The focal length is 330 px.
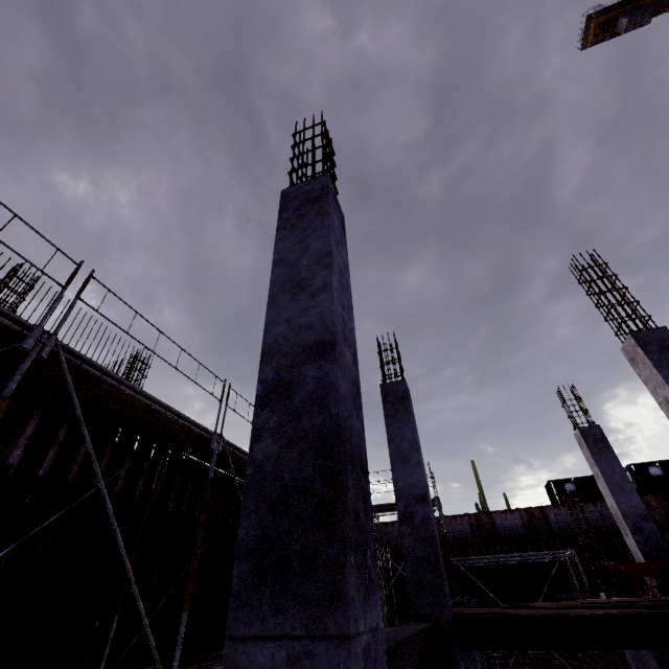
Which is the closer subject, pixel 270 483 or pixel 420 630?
pixel 270 483

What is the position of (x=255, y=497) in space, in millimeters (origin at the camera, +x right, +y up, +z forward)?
(-446, -918, 1890)

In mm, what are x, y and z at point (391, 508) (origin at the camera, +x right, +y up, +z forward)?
(2484, -7589, 14586)

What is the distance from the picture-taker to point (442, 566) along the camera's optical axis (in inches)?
221

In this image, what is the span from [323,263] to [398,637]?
3.31 meters

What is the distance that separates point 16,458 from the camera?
527 cm

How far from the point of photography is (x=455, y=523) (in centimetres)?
2848

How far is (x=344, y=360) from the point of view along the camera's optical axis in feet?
8.05

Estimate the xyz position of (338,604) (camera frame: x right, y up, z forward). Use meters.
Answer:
(0.02, -1.19, 1.47)

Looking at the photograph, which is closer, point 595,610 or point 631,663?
point 595,610

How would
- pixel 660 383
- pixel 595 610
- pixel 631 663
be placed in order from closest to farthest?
pixel 595 610 → pixel 660 383 → pixel 631 663

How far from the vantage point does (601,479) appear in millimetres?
9438

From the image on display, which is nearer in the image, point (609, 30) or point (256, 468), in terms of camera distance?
point (256, 468)

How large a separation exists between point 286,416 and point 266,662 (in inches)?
44.3

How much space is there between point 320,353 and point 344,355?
23cm

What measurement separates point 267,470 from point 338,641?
846 mm

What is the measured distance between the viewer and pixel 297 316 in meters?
2.64

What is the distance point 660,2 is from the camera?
3694 centimetres

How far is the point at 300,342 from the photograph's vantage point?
97.0 inches

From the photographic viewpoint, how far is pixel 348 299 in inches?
126

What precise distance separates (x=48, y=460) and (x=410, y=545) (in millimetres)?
6333

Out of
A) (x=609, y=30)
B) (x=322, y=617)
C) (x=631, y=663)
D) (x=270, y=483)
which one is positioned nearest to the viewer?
(x=322, y=617)

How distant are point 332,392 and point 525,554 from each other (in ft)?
43.8
